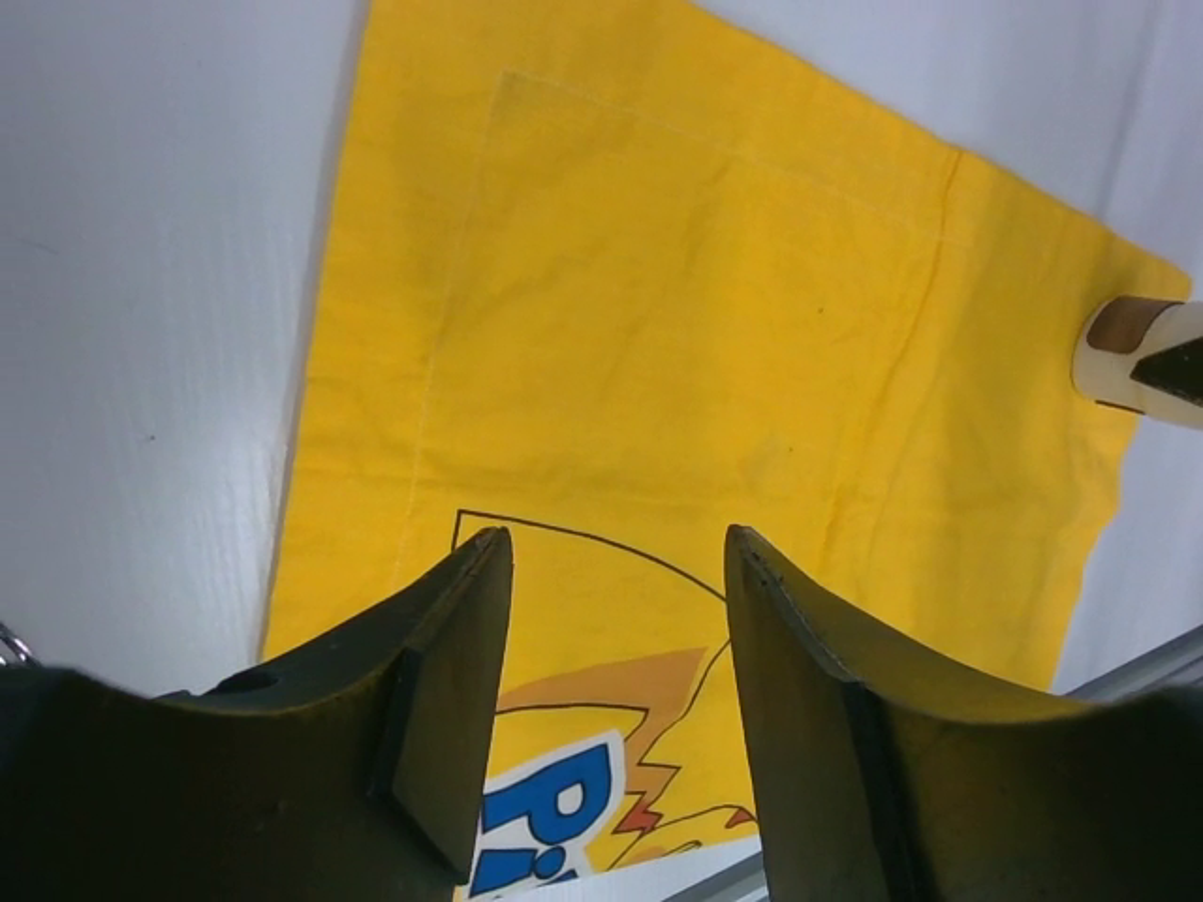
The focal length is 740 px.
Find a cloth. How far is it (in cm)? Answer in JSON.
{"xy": [658, 290], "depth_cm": 29.1}
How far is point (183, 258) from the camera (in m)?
0.21
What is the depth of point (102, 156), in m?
0.20
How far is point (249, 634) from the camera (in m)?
0.25
